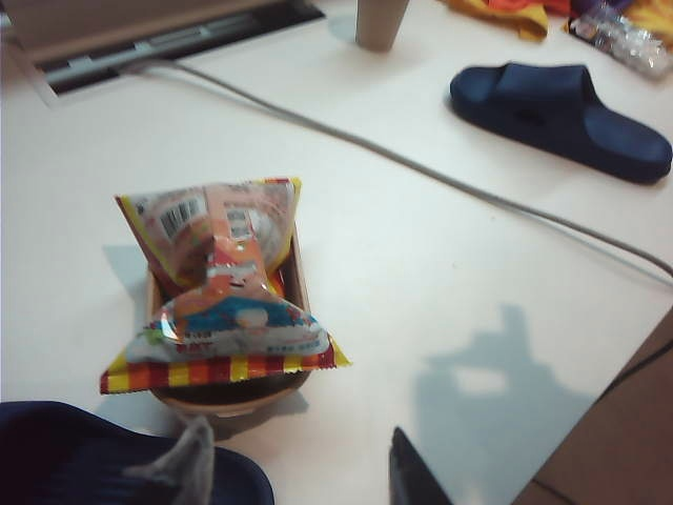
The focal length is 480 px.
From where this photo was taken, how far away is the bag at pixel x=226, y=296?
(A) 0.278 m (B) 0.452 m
(A) 0.278 m
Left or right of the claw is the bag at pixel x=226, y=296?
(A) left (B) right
(A) left
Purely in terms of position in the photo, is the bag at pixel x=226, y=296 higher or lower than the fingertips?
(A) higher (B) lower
(A) higher
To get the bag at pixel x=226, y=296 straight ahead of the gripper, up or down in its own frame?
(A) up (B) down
(B) down
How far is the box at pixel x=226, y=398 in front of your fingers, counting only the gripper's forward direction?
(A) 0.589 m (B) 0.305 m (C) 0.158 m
(C) 0.158 m
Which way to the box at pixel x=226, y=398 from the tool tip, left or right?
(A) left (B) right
(A) left
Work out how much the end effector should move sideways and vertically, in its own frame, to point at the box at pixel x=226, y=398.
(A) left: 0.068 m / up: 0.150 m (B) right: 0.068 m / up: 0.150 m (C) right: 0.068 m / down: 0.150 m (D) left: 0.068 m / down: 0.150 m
(D) left: 0.068 m / down: 0.150 m
